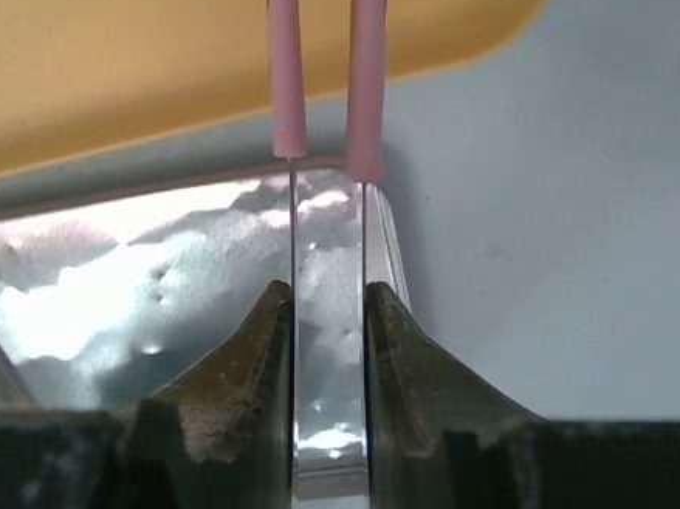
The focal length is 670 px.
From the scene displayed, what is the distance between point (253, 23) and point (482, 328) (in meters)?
0.15

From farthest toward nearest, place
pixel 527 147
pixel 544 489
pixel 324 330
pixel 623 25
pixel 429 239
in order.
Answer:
pixel 324 330 → pixel 429 239 → pixel 527 147 → pixel 623 25 → pixel 544 489

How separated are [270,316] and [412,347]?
0.03 m

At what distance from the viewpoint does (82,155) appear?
0.21 meters

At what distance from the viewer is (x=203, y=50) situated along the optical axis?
0.666 ft

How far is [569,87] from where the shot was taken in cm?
21.3

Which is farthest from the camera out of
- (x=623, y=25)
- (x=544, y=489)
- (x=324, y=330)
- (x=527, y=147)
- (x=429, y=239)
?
(x=324, y=330)

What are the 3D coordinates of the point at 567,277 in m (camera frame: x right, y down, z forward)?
(0.089, 0.009, 0.263)

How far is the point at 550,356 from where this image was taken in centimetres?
29.0

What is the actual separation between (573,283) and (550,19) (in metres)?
0.11

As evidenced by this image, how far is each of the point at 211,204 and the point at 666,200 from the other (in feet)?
0.54

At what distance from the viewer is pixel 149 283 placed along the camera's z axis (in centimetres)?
26.2

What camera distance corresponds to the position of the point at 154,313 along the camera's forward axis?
0.27 m

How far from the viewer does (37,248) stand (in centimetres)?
25.1

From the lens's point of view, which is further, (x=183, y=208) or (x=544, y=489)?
(x=183, y=208)

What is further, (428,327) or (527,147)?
(428,327)

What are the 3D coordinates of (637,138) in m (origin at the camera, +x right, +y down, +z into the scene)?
(0.101, -0.039, 0.224)

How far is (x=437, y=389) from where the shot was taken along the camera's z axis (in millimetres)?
87

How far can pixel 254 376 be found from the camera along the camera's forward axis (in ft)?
0.30

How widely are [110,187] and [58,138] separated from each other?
2.6cm

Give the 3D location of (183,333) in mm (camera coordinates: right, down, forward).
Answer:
(-65, 33, 279)

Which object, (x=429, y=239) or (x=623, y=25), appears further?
(x=429, y=239)

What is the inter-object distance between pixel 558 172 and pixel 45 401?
0.797 feet
